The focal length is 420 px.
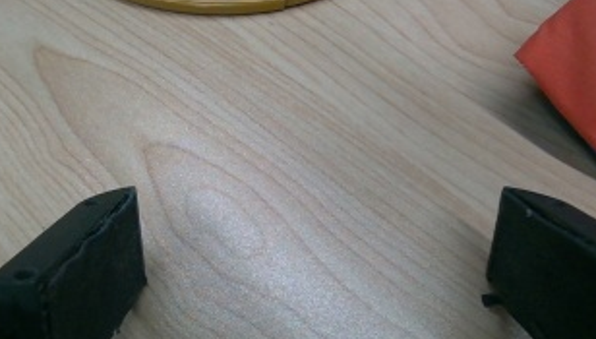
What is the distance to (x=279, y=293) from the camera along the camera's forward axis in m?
0.10

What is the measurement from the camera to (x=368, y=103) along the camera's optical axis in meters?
0.12

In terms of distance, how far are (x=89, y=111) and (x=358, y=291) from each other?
0.09 m

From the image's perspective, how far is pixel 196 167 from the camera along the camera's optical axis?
0.11m

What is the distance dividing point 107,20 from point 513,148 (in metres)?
0.13

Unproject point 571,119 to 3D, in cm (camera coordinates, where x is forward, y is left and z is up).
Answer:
(11.1, -7.0, 1.3)

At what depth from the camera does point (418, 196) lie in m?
0.11

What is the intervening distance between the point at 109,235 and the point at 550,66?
11.2 cm

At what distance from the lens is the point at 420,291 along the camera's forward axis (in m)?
0.10

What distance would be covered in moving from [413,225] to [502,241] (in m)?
0.03

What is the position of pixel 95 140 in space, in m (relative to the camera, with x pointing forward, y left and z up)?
(0.116, 0.057, 0.008)

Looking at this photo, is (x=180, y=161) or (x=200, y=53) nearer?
(x=180, y=161)

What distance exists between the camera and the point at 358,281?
3.87 inches

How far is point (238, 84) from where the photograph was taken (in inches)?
5.04

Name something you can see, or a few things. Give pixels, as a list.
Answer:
- ring [190,0]

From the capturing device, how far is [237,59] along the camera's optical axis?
13.3 cm

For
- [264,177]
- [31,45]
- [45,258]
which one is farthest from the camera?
[31,45]

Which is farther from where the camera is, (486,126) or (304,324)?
(486,126)
